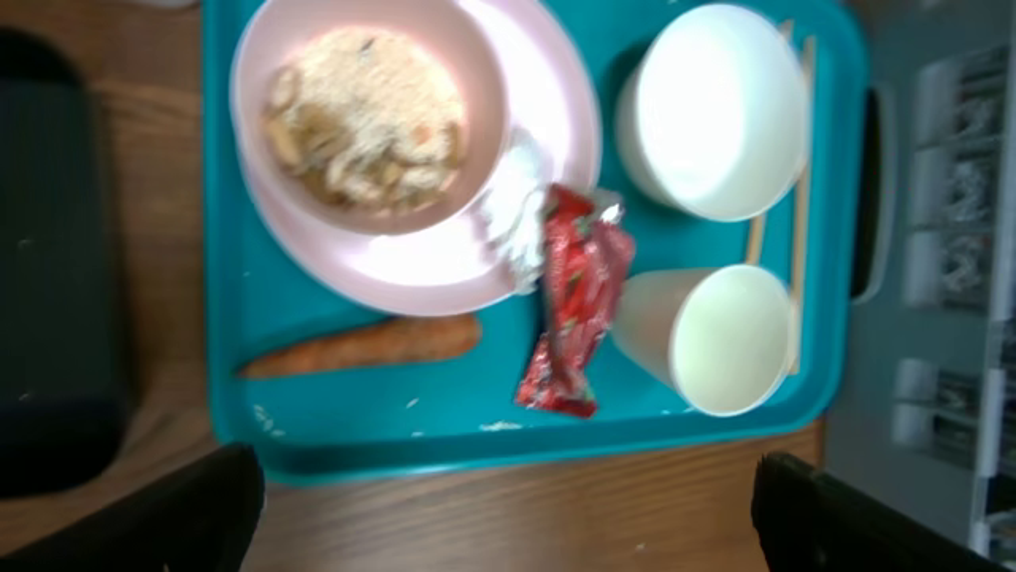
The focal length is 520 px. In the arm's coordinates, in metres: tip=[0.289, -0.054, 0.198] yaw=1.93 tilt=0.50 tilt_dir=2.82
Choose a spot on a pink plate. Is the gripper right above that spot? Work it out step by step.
Pink plate: at (429, 272)
Spot straight below the gripper: (392, 326)
Offset right in the image: about 0.022 m
Offset up in the image: about 0.028 m
Image right, in the arm's axes = (cos(yaw), sin(yaw)) = (cos(1.93), sin(1.93)) = (-0.352, 0.936)
Image up, in the arm's axes = (-sin(yaw), cos(yaw)) = (-0.936, -0.352)
Move = offset right * image right + offset up * image up = 0.022 * (-0.352, 0.936) + 0.028 * (-0.936, -0.352) = (-0.034, 0.011) m
Goal = tip + move = (0.289, -0.054) + (-0.034, 0.011) = (0.255, -0.043) m
Length of the move = sqrt((-0.034)^2 + 0.011^2) = 0.036 m
Lined up (within 0.02 m)? 0.036 >= 0.02, so no
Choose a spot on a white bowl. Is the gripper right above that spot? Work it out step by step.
White bowl: at (715, 104)
Spot straight below the gripper: (392, 326)
Offset right in the image: about 0.208 m
Offset up in the image: about 0.136 m
Image right, in the arm's axes = (cos(yaw), sin(yaw)) = (cos(1.93), sin(1.93)) = (-0.352, 0.936)
Image up, in the arm's axes = (-sin(yaw), cos(yaw)) = (-0.936, -0.352)
Move = offset right * image right + offset up * image up = 0.208 * (-0.352, 0.936) + 0.136 * (-0.936, -0.352) = (-0.201, 0.147) m
Goal = tip + move = (0.289, -0.054) + (-0.201, 0.147) = (0.088, 0.093) m
Length of the move = sqrt((-0.201)^2 + 0.147^2) = 0.249 m
Lined up (within 0.02 m)? 0.249 >= 0.02, so no
